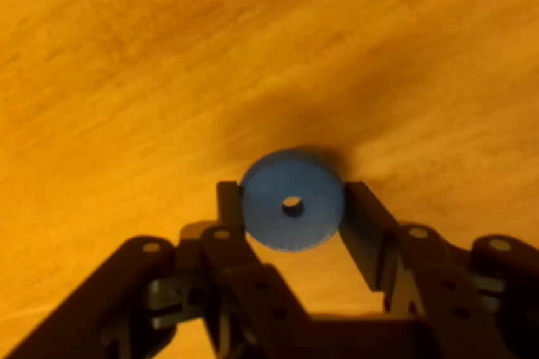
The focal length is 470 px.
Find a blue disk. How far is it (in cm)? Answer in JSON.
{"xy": [292, 199], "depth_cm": 16.4}
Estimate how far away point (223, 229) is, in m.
0.127
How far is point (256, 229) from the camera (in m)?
0.162
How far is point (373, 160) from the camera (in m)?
0.173
